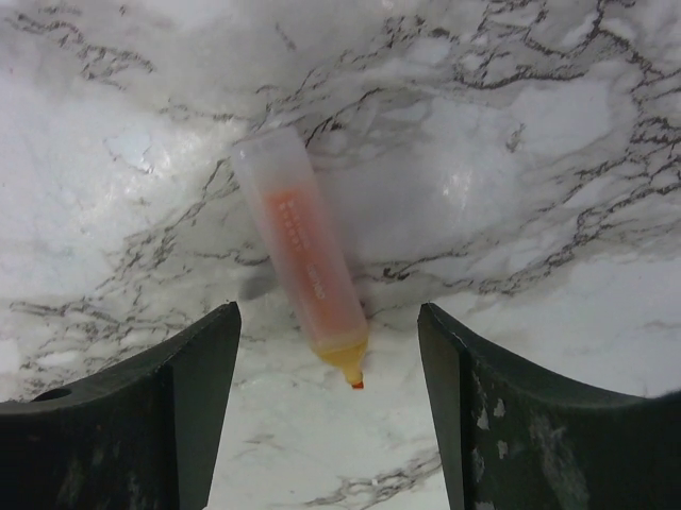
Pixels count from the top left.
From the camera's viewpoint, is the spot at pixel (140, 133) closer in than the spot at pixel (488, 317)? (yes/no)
yes
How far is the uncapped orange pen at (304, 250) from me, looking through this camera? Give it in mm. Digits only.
137
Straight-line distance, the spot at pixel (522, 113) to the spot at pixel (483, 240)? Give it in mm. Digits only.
44
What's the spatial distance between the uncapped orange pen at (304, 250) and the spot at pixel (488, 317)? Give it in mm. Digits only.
78
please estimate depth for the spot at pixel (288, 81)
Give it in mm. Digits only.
128
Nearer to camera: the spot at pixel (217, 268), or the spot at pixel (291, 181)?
spot at pixel (291, 181)
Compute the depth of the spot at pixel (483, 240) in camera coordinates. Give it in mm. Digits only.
149
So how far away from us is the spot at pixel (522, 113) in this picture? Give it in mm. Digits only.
131
